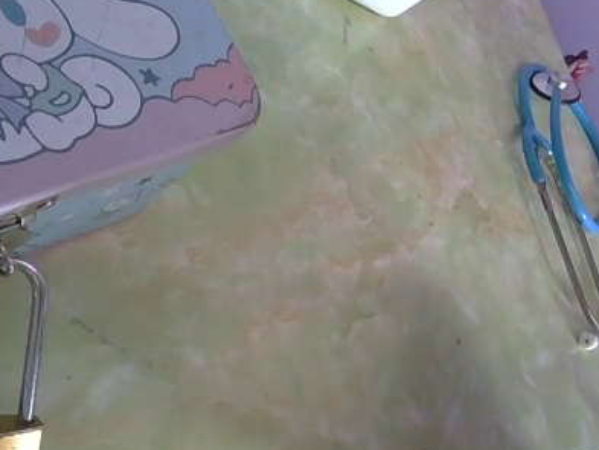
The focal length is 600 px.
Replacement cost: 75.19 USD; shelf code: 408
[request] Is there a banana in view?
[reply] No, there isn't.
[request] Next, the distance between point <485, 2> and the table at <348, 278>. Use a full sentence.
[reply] Measured point to point, point <485, 2> and the table at <348, 278> are 0.379 m apart.
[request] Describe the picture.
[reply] A greenish marbled surface holds a pastel box with cartoon artwork, a padlock with a brass-colored body, and a blue stethoscope, with part of a white object at the top edge.
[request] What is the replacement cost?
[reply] The replacement cost is 75.19 USD.
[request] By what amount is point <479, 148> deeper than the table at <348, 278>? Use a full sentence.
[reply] The front-to-back separation from the table at <348, 278> back to point <479, 148> is 0.148 m.
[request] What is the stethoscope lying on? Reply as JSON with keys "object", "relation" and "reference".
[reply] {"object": "stethoscope", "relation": "on", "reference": "greenish marbled surface"}
